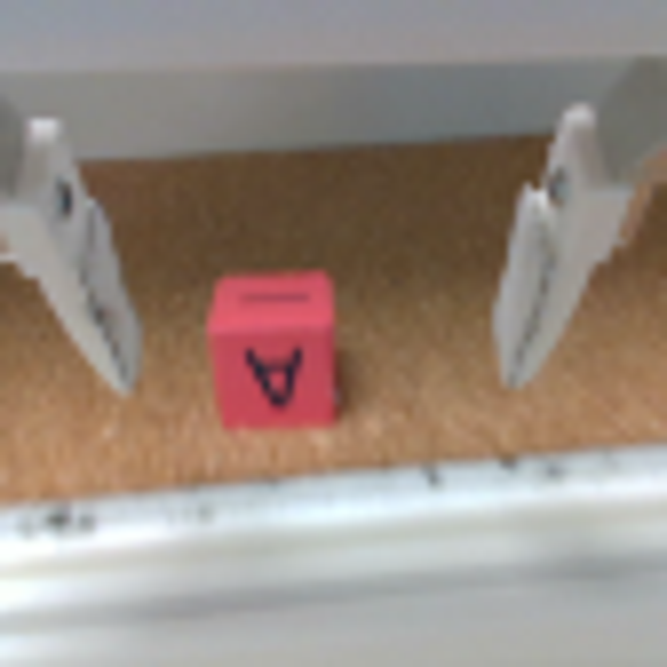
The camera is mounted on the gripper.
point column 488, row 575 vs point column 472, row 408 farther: Point column 472, row 408.
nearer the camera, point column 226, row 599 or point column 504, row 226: Point column 226, row 599.
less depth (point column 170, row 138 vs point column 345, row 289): Point column 345, row 289.
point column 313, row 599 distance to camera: 21 cm.
